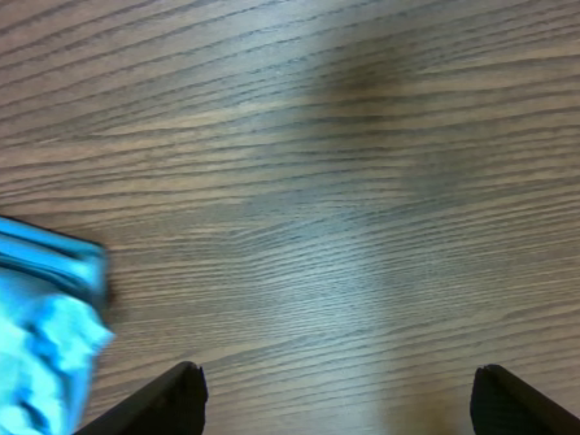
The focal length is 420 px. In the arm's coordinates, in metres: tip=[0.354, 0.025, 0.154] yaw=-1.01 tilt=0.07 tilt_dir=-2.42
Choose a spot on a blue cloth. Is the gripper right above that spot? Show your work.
Blue cloth: pixel (17, 333)
Going straight down, the gripper lands at: (336, 157)
Offset right in the picture ≈ -0.203 m
Offset up in the picture ≈ -0.110 m
Picture right, in the arm's axes = (cos(yaw), sin(yaw)) = (cos(-1.01), sin(-1.01)) = (0.532, -0.847)
Picture up, in the arm's axes = (-sin(yaw), cos(yaw)) = (0.847, 0.532)
Move = offset right × picture right + offset up × picture up = -0.203 × (0.532, -0.847) + (-0.110) × (0.847, 0.532) = (-0.201, 0.113) m
New position = tip + move = (0.354, 0.025) + (-0.201, 0.113) = (0.153, 0.138) m
Length of the move = √((-0.201)² + 0.113²) = 0.231 m
Lined up (within 0.02 m)? 0.231 ≥ 0.02, so no
